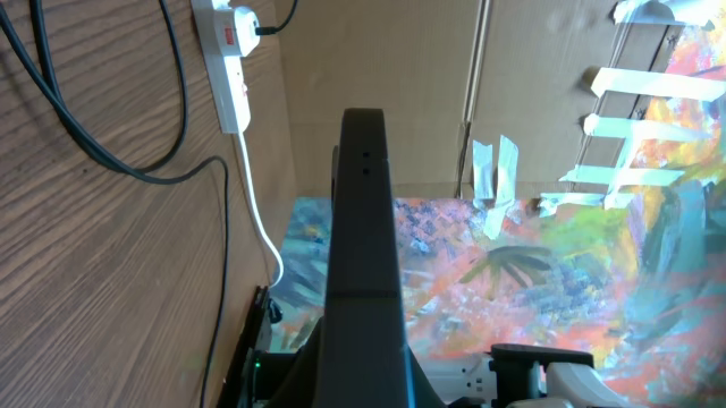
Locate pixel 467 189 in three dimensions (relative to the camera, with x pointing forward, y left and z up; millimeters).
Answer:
(1016, -286, 42)

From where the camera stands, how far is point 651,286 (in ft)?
4.011

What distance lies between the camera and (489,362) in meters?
0.490

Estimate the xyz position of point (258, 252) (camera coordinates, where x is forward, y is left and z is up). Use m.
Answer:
(0.648, 0.186, -0.083)

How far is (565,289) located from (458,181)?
0.585 m

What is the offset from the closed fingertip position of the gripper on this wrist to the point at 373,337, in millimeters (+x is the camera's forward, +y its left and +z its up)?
(-30, -3, 10)

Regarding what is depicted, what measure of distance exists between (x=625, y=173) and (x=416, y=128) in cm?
60.1

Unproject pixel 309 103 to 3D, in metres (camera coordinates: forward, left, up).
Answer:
(0.880, 0.131, 0.242)

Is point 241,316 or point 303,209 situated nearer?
point 241,316

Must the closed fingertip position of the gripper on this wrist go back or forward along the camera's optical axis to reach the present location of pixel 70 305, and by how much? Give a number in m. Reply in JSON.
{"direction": "forward", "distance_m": 0.143}

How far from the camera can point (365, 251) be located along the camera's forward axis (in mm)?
80

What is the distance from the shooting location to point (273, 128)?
2.494 ft

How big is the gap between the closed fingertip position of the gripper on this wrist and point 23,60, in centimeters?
24.1

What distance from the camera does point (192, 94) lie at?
1.316 feet

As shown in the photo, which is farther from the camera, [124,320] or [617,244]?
[617,244]

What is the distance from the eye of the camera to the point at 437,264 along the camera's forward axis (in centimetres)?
116.7

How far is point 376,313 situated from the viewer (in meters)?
0.069

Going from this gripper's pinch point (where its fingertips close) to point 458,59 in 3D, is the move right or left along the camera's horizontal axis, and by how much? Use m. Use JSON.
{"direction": "right", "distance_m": 0.216}

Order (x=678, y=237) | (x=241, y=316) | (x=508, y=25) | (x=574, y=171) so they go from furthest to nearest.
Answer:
(x=678, y=237)
(x=574, y=171)
(x=508, y=25)
(x=241, y=316)

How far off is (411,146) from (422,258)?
38.7 cm

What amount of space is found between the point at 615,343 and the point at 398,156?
3.736 feet

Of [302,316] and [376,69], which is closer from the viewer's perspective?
[376,69]

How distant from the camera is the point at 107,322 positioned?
27.1cm

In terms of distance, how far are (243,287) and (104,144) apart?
0.352 m

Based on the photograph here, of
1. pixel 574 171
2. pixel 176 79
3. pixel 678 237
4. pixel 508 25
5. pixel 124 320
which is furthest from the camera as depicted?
pixel 678 237

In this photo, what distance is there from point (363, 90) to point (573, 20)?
0.483m

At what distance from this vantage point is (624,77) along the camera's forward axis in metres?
0.863
